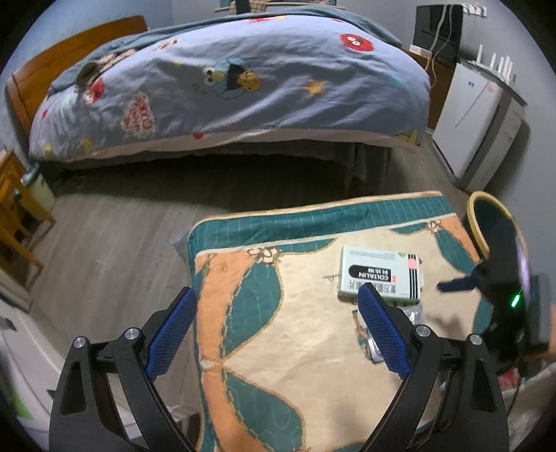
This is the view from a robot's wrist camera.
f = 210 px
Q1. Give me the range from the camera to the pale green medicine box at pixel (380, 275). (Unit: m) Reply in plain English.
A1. The distance from the camera to the pale green medicine box at pixel (380, 275) is 0.270 meters.

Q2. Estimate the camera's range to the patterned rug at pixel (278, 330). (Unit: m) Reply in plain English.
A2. The z-distance from the camera to the patterned rug at pixel (278, 330) is 0.249 meters.

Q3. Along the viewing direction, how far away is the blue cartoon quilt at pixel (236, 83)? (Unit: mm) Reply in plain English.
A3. The blue cartoon quilt at pixel (236, 83) appears at a camera distance of 421 millimeters.

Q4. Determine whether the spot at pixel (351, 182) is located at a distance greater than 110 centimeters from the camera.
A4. No

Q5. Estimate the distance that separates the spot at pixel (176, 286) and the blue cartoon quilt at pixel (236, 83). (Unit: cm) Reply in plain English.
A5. The vector from the spot at pixel (176, 286) to the blue cartoon quilt at pixel (236, 83) has a length of 54.0 centimeters.

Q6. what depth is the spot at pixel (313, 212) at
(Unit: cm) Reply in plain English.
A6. Relative to the camera, the spot at pixel (313, 212) sits at a depth of 34.3 centimeters.

